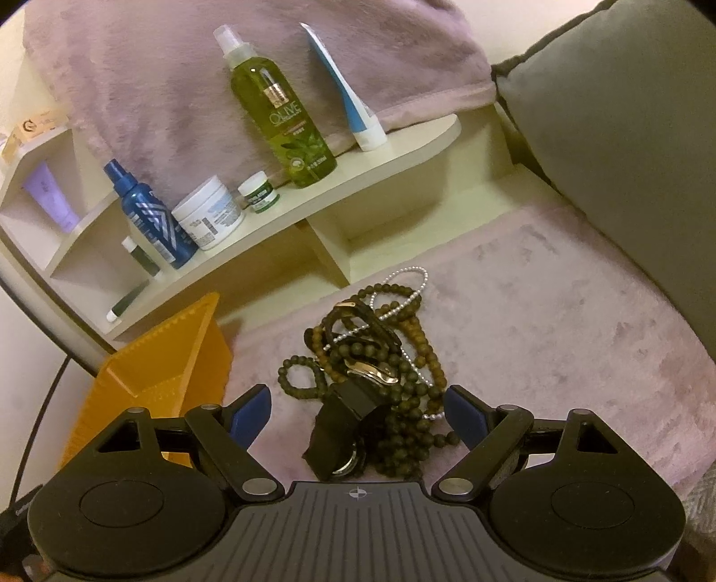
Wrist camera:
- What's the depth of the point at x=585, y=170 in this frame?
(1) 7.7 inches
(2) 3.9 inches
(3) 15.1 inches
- 1
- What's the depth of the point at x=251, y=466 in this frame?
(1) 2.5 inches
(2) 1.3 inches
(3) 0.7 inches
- 1
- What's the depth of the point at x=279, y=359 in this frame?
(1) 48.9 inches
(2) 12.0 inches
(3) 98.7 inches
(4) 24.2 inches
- 2
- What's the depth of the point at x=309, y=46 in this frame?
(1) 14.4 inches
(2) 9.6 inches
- 2
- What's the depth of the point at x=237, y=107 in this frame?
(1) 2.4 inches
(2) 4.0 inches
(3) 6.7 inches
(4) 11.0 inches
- 4
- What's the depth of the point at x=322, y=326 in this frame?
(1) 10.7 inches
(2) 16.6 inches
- 1
